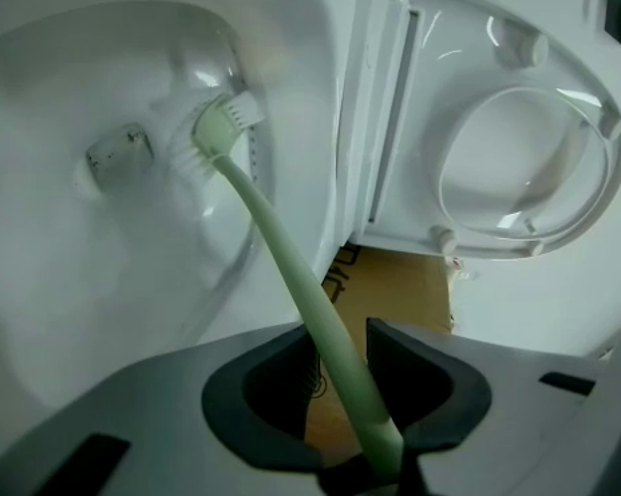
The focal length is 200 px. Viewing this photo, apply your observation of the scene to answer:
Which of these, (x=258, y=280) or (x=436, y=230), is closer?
(x=258, y=280)

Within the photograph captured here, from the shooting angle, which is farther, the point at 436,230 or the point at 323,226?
the point at 436,230

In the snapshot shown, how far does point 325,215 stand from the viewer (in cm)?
25.5

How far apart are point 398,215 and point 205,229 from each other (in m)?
0.308

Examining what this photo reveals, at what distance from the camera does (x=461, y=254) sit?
1.063 ft

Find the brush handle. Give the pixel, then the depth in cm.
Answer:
[313, 304], 10.2 cm

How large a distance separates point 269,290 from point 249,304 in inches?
1.10

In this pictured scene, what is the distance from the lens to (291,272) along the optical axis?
0.109 meters

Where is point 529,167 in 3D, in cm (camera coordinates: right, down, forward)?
(39.2, -13.5, 21.6)

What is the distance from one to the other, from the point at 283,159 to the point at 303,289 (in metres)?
0.182

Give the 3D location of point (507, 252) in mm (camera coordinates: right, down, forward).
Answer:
(394, 23, 294)

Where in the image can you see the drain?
(119, 153)

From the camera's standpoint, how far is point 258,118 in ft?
0.652

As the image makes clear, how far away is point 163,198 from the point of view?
243 mm

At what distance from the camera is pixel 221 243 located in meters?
0.292

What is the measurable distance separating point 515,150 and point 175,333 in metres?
0.589

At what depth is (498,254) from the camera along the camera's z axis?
0.303 metres

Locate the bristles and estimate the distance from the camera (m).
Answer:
(246,110), 0.177 m

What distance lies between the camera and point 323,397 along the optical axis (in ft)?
0.770

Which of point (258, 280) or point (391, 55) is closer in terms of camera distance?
point (391, 55)
